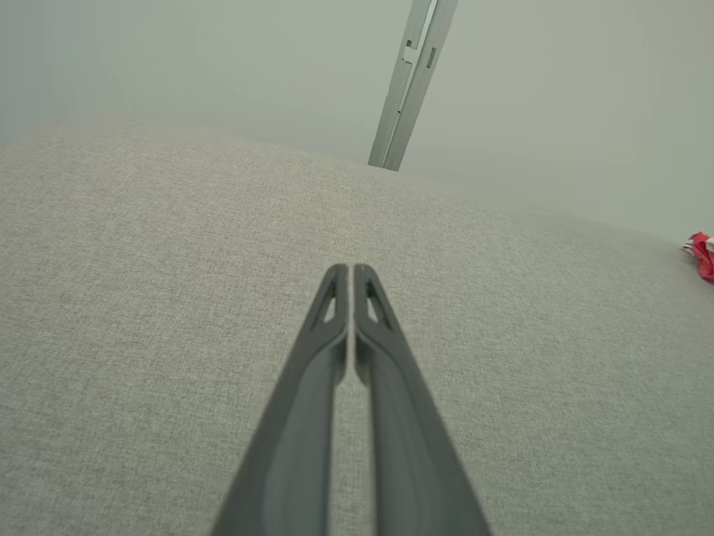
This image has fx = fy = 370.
Q: Checking: how far is pixel (594, 388) from my camera right now? Answer in centimeters.
A: about 26.5 cm
Q: Checking: how far is pixel (117, 346) from my camera right now? Answer in centimeters.
A: about 19.8 cm
Q: Checking: how far is pixel (296, 155) from my camera right now? Answer in centimeters.
A: about 45.9 cm
Q: Checking: how far is pixel (532, 514) from my camera right now? Answer in centimeters.
A: about 19.7 cm
